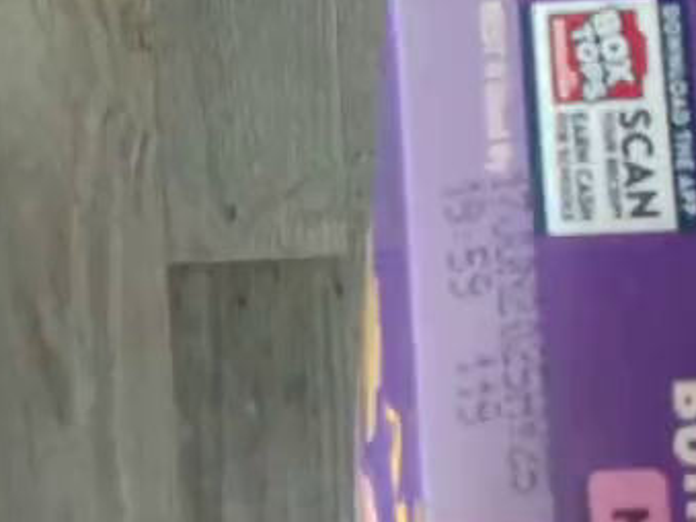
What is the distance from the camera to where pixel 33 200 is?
583mm

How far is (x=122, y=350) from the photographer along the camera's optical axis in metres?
0.578

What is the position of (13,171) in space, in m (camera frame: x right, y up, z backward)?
(-0.157, 0.042, -0.583)

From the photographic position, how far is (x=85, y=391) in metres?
0.575

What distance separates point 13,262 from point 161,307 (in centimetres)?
7.2

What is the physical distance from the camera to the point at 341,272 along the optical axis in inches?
23.11

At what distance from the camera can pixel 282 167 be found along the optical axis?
1.937 ft

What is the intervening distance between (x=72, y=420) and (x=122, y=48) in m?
0.176

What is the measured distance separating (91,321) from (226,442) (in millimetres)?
85

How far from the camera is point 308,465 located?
577 millimetres

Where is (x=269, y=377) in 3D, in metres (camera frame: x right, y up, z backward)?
(-0.037, -0.055, -0.580)

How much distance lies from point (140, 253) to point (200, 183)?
4.3 centimetres

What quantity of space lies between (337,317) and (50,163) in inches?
6.02

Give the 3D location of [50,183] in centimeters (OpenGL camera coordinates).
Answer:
(-14.0, 3.6, -58.4)

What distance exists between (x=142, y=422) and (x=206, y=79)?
16.4 centimetres

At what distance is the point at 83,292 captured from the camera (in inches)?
22.82

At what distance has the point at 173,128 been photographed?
589 millimetres

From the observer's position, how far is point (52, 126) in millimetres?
587
